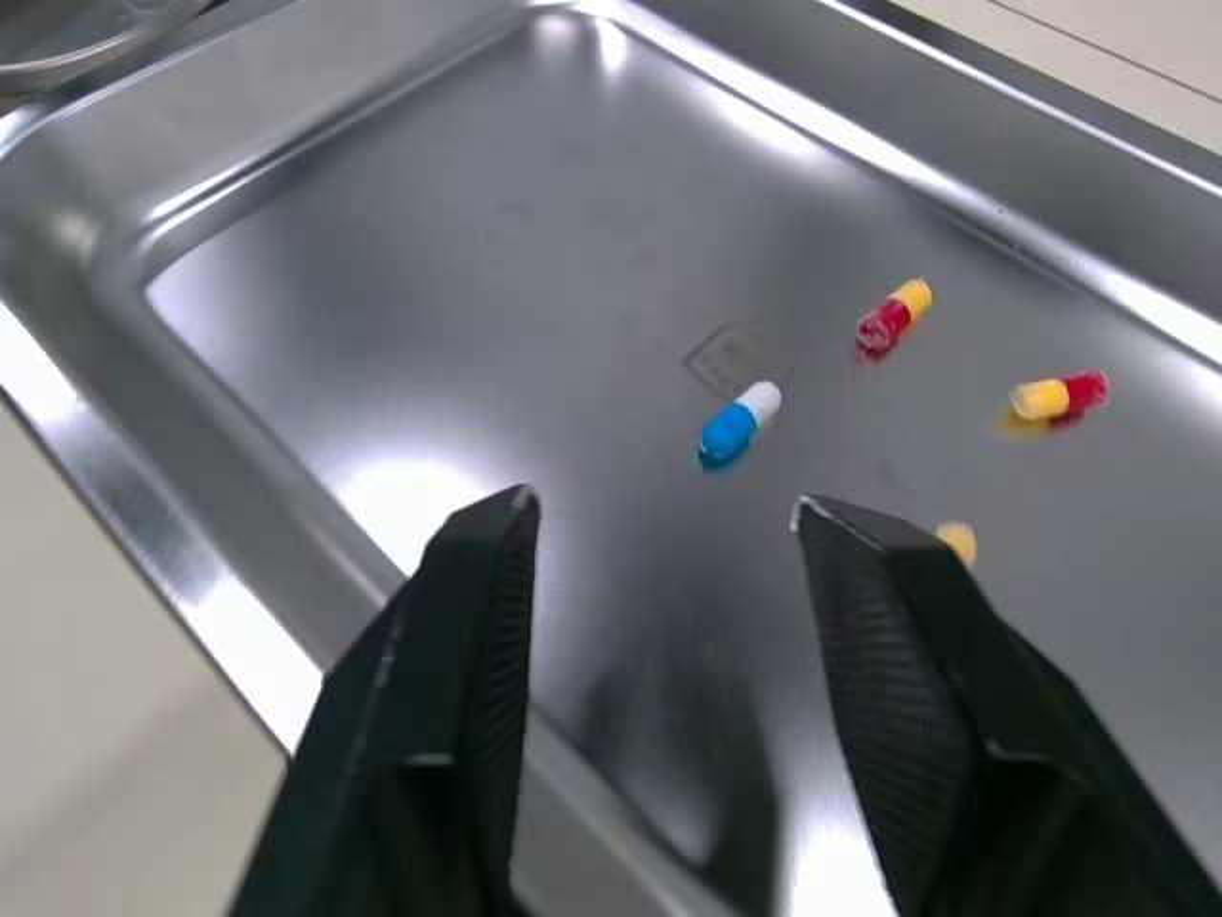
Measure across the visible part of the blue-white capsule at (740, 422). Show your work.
Real span ≈ 2.2 cm
Edge pixels: (701, 462), (775, 388)
Span in the image = √((775 - 701)² + (462 - 388)²) = 105 px
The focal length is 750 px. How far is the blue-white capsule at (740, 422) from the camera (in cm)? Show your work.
Distance = focal length × real span / span in the image = 750 × 2.2 / 105 = 15.7 cm
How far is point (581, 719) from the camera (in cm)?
12.5
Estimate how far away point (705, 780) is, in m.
0.121
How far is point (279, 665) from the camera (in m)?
0.109
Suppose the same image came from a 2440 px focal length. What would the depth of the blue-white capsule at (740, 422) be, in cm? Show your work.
Distance = focal length × real span / span in the image = 2440 × 2.2 / 105 = 51.1 cm
